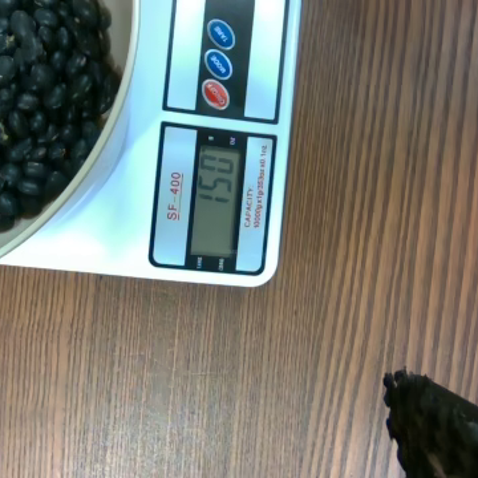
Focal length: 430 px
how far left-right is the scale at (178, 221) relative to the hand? Close to 9 mm to the left.
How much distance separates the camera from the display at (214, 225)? The depth is 204 mm.
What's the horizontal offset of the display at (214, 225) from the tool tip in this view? It's 7 mm to the right.
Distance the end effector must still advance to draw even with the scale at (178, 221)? Looks like 115 mm.
